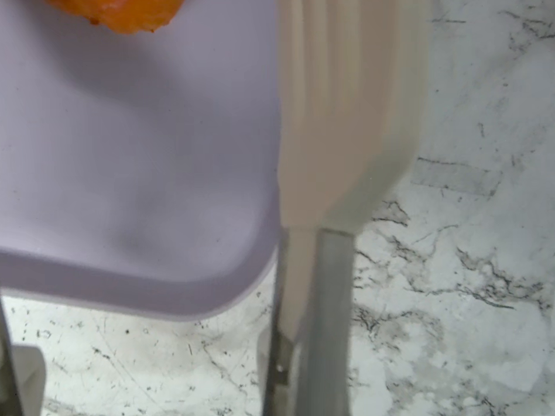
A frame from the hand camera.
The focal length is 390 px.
Q: Distance of the spot at pixel (19, 333) from the lens? Give it in cm.
A: 13.3 cm
Q: Ranking the spot at pixel (103, 100) and the spot at pixel (451, 130) by distance from the camera, which comes out farther?
A: the spot at pixel (451, 130)
Q: From where this photo was taken, how far away is the spot at pixel (545, 405)? Give it in cm.
A: 34.8 cm
